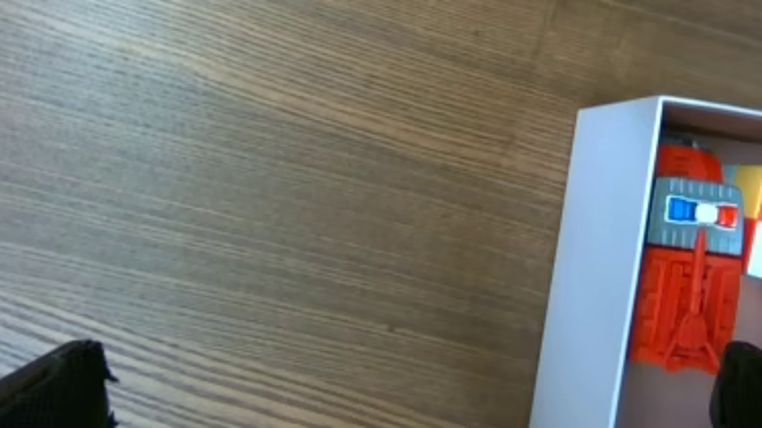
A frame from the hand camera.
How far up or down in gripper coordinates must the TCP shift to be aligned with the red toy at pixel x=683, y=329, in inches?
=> Go 4.4 inches down.
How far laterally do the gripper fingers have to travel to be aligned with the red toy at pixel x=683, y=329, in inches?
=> My estimate is 4.2 inches right.
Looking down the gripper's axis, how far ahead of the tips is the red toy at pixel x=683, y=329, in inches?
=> About 5.3 inches, forward only.
